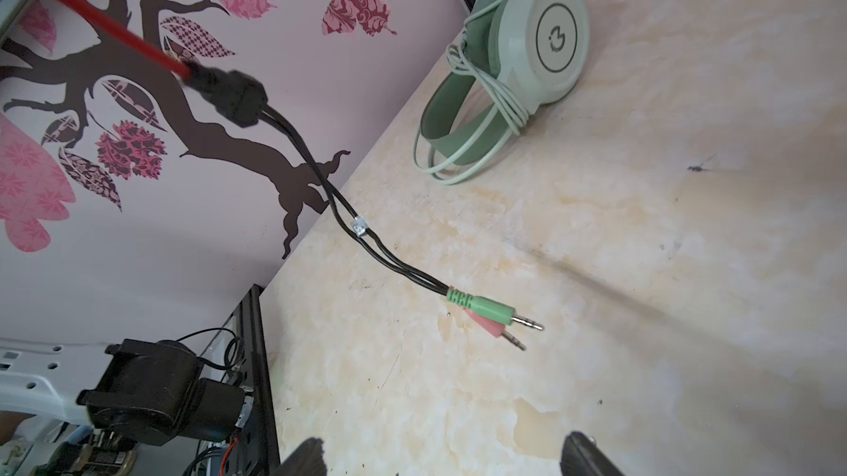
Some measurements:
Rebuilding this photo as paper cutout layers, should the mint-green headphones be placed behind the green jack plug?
Yes.

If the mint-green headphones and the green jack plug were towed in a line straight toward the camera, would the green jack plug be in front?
Yes.

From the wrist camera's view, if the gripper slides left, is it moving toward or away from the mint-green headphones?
Away from.

